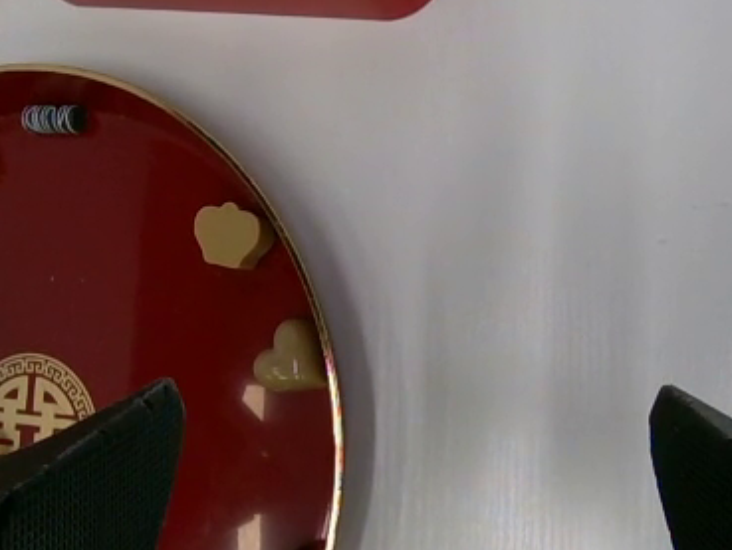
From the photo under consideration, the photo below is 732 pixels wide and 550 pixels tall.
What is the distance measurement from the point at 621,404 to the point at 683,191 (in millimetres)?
76

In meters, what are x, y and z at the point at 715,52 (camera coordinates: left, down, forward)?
(-0.120, -0.076, 0.261)

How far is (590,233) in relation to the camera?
0.27 metres

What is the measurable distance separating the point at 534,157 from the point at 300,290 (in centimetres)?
10.0

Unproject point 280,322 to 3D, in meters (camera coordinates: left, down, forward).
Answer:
(0.032, 0.018, 0.296)

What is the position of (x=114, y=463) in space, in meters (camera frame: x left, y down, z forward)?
(0.038, 0.029, 0.120)

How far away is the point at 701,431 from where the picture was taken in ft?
0.39

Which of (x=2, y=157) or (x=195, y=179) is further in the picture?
(x=2, y=157)

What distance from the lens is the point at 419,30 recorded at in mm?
298

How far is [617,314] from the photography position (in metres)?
0.26

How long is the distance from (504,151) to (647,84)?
0.06m

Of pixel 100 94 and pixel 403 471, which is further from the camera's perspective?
pixel 100 94

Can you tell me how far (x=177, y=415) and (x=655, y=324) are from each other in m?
0.17

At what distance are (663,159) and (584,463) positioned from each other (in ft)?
0.36

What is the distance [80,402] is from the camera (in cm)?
32.8

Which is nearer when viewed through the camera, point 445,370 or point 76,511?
point 76,511

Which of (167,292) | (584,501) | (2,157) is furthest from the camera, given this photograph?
(2,157)

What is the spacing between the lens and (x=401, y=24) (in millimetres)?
301

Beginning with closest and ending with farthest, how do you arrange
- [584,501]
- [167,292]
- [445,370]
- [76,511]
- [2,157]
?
[76,511]
[584,501]
[445,370]
[167,292]
[2,157]

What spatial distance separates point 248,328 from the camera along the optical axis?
305mm

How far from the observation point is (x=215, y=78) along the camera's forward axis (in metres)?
0.33

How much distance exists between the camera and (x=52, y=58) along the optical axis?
0.35m

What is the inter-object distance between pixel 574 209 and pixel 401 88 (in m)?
0.08
